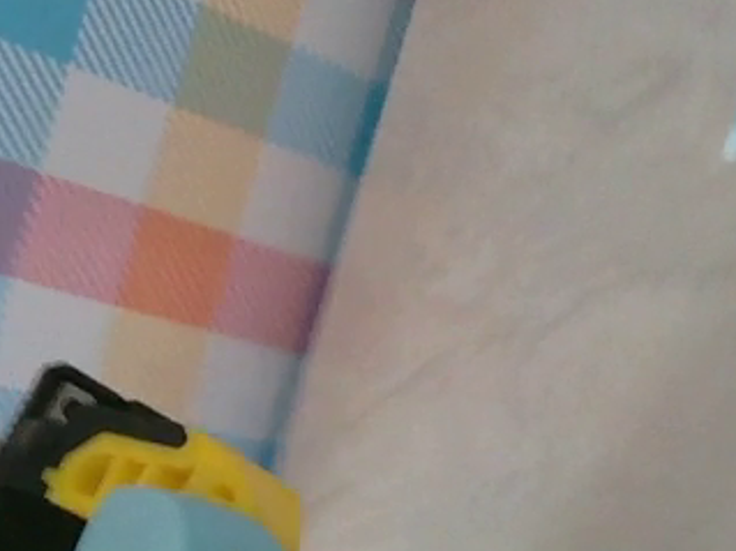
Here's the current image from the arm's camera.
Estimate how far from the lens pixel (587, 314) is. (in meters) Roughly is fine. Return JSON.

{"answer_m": 0.52}

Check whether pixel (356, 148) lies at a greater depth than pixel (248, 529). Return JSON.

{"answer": true}

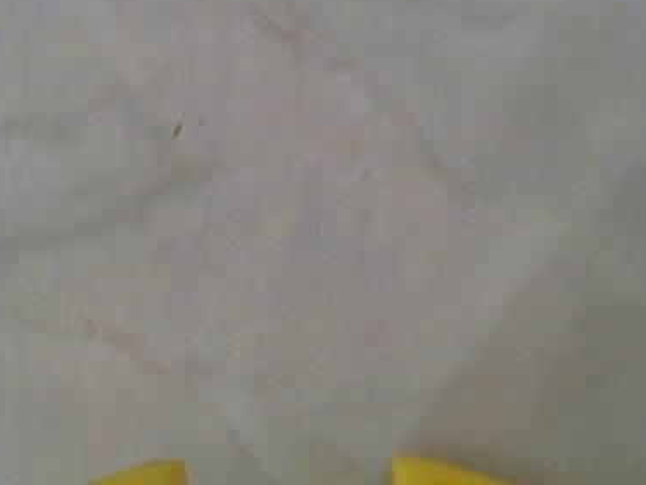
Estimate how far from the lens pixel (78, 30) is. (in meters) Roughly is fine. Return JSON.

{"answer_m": 0.14}

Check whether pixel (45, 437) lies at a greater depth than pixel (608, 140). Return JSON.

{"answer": true}

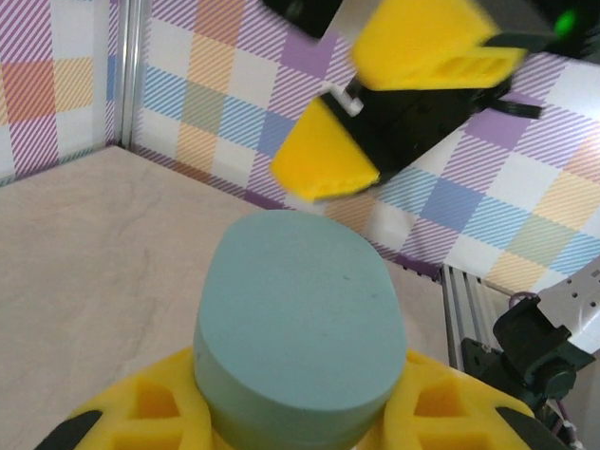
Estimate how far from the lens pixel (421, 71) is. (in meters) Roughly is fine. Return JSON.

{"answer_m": 0.12}

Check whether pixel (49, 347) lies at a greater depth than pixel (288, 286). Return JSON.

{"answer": true}

